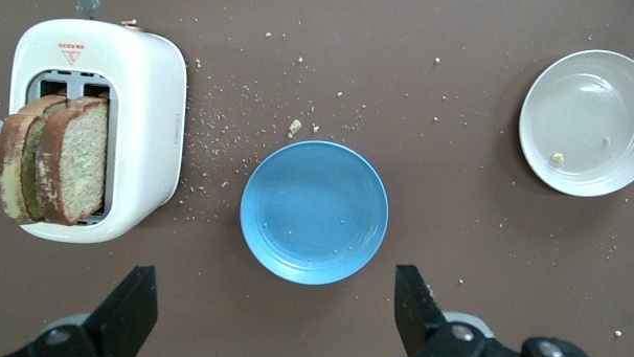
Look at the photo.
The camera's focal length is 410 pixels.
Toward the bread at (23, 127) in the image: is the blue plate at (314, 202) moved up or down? Up
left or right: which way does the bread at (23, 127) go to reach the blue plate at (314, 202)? Right
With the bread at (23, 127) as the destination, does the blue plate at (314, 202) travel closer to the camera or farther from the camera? Closer
